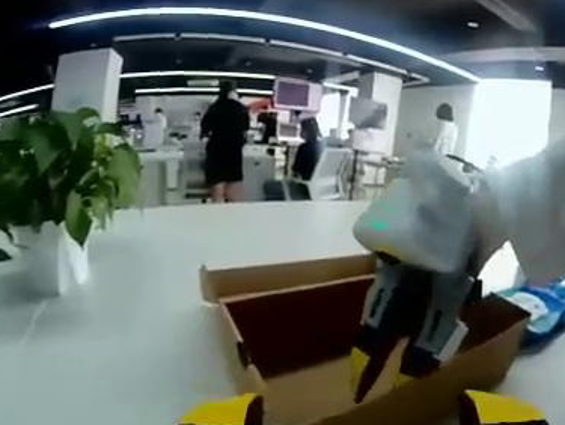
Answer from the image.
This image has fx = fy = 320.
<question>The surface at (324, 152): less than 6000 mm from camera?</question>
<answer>Yes</answer>
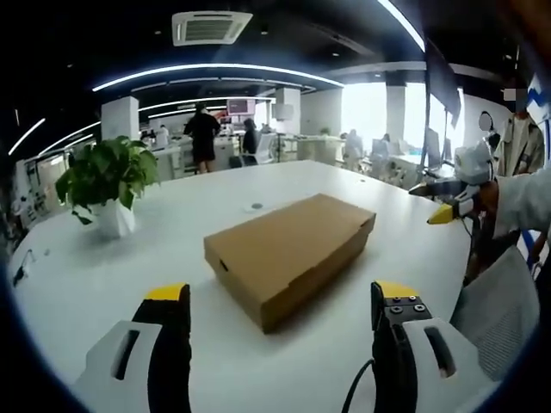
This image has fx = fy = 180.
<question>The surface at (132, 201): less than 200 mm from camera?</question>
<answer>No</answer>
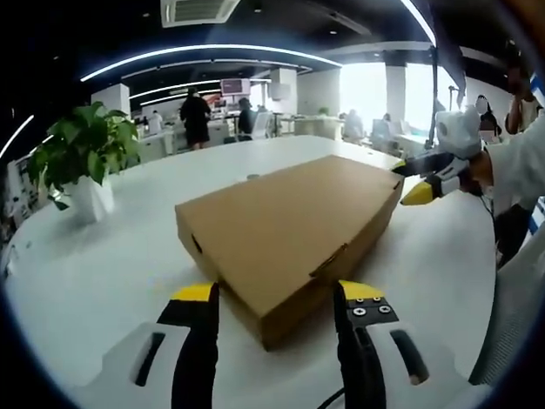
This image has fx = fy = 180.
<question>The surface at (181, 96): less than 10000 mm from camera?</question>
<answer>Yes</answer>
